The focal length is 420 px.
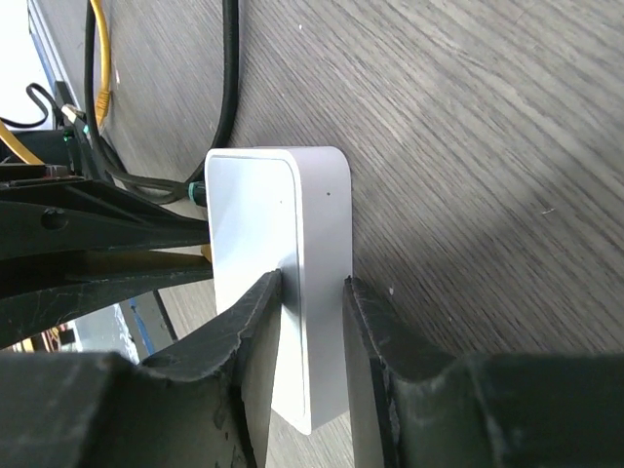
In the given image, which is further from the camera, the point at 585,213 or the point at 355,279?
the point at 355,279

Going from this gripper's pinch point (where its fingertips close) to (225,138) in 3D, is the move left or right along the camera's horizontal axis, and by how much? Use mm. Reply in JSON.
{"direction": "left", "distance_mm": 41}

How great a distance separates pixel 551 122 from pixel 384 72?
5.2cm

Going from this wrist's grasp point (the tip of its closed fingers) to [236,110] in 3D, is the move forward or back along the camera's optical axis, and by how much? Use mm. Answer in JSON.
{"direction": "forward", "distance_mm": 49}

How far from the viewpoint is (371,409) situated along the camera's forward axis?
0.228 ft

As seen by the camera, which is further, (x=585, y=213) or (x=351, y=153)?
(x=351, y=153)

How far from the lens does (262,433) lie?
0.102 m

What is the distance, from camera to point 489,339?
11.3cm

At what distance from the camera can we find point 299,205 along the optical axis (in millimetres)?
135

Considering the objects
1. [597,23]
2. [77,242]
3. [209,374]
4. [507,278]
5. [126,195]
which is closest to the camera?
[209,374]

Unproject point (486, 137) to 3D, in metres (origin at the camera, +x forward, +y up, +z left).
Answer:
(0.105, 0.024, -0.044)

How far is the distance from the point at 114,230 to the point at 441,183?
13.3cm

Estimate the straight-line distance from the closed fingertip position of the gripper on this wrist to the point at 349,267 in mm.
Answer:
15

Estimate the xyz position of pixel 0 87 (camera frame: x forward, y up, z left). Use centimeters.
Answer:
(65.9, 22.9, 48.6)

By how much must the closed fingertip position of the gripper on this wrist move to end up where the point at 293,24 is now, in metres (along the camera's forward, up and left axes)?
(0.006, 0.095, 0.006)

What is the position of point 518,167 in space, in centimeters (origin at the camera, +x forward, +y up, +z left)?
(10.0, 1.6, -4.9)

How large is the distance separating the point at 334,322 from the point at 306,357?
0.052 ft

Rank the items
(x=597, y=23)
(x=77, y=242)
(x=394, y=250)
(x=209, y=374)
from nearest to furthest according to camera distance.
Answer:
(x=209, y=374)
(x=597, y=23)
(x=394, y=250)
(x=77, y=242)

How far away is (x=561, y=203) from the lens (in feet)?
0.306

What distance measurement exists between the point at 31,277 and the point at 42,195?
0.033m

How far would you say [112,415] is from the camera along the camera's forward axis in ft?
0.118

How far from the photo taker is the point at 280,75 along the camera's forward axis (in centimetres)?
16.7

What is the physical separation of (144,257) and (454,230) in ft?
0.463

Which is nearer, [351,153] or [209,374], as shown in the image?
[209,374]

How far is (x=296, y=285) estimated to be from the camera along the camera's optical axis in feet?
0.463

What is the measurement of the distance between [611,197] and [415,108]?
0.180 ft

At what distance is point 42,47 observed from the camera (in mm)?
576
